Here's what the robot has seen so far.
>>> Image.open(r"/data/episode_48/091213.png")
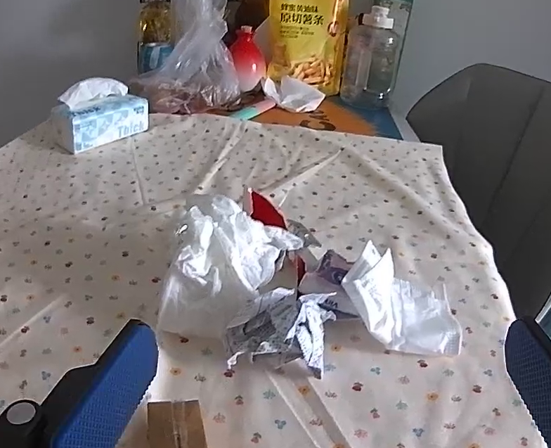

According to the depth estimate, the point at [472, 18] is 38.2 inches from the camera.
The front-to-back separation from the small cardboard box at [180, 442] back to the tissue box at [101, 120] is 14.7 inches.
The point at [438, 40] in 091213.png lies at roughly 39.9 inches from the camera.
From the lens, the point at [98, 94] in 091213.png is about 23.8 inches away.
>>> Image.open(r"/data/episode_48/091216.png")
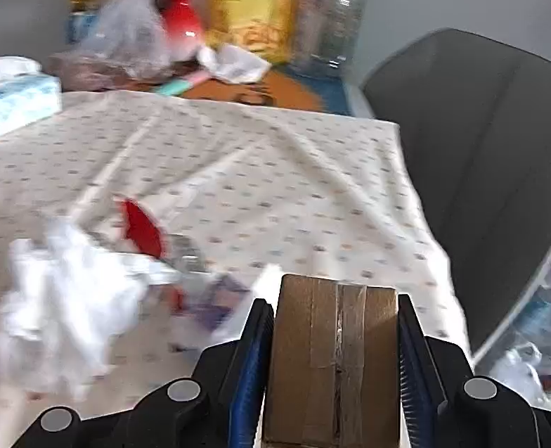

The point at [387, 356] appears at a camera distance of 3.8 inches.
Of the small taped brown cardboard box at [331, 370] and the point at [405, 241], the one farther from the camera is the point at [405, 241].
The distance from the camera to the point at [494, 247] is 26.0 inches.
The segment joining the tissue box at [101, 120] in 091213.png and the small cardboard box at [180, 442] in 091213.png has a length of 19.7 inches.
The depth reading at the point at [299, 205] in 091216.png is 16.4 inches.
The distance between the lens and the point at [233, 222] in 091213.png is 12.0 inches.
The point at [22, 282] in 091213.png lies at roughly 13.1 inches from the camera.
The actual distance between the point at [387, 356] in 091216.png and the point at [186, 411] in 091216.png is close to 1.9 inches.
